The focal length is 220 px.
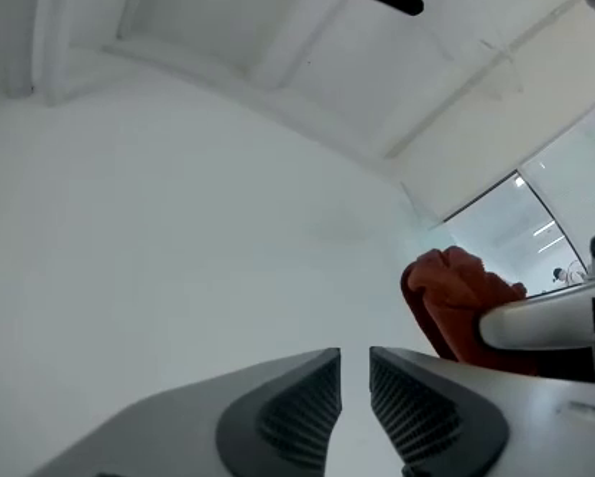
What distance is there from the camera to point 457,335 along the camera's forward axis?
9.4cm

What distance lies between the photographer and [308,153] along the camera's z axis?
1.23 meters

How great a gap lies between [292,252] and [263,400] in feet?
2.41

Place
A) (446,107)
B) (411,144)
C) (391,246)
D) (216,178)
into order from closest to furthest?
1. (216,178)
2. (391,246)
3. (446,107)
4. (411,144)

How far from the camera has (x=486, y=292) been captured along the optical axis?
0.09 meters

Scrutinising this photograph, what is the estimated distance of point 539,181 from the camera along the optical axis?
1.25m

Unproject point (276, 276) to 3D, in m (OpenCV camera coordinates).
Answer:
(-0.069, 0.123, 0.711)

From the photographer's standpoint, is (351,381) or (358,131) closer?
(351,381)

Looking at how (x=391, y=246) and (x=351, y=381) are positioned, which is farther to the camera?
(x=391, y=246)

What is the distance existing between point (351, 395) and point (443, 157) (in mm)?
2251

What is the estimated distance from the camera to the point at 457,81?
1.36 meters

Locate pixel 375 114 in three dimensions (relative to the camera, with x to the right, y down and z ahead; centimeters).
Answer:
(67.3, -116.3, 175.6)

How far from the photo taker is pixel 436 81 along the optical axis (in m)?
1.42

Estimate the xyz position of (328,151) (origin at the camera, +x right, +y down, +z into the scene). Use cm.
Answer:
(19.1, -58.4, 139.1)

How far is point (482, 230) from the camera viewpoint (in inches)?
74.62

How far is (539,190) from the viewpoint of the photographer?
127.8cm

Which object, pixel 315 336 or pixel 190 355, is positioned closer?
pixel 190 355

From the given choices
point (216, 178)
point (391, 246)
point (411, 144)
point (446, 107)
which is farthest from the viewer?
point (411, 144)

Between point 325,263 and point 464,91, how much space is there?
2.18 meters

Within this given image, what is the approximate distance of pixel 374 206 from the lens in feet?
4.29

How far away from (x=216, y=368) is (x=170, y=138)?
2.663 ft

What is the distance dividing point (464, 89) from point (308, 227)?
2111 mm

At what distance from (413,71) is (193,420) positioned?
7.238 ft
